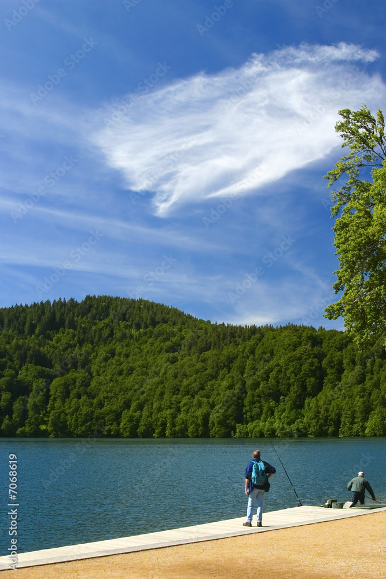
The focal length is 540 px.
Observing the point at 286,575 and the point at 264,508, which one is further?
the point at 264,508

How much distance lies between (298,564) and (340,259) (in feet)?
53.9

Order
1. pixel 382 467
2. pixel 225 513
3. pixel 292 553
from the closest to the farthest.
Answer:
pixel 292 553 < pixel 225 513 < pixel 382 467

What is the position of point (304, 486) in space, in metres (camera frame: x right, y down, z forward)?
(7.47, 13.19, 36.00)

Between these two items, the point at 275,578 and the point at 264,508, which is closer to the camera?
the point at 275,578

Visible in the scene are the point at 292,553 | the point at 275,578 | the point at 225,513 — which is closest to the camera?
the point at 275,578

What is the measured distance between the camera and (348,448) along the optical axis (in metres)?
75.2

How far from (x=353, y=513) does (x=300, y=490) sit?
1760 cm

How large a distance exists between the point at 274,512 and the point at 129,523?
8.24m

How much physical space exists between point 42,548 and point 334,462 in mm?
41790

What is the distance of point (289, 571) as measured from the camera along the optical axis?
9477mm

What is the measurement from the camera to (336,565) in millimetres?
9781

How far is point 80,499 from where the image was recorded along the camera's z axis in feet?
111

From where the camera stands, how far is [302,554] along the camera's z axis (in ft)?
35.7

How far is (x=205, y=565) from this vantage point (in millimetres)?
10094

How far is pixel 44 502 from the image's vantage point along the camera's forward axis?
33.1 m

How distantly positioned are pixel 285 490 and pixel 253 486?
20249 mm

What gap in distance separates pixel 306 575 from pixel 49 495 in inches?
1231

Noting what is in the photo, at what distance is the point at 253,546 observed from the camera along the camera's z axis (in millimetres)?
11945

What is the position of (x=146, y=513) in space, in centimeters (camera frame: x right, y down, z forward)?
(-231, 1107, 2655)

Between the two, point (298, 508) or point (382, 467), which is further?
point (382, 467)

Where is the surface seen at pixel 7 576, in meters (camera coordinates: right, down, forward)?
(-3.31, 5.13, 9.61)

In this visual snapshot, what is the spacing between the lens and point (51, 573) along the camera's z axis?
991cm
